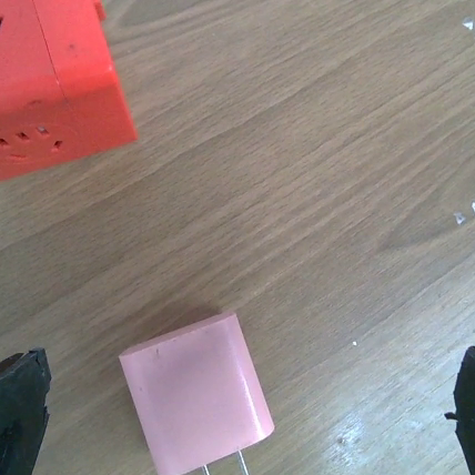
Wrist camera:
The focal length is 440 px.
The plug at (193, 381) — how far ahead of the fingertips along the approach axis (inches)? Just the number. 1.3
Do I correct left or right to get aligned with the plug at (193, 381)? left
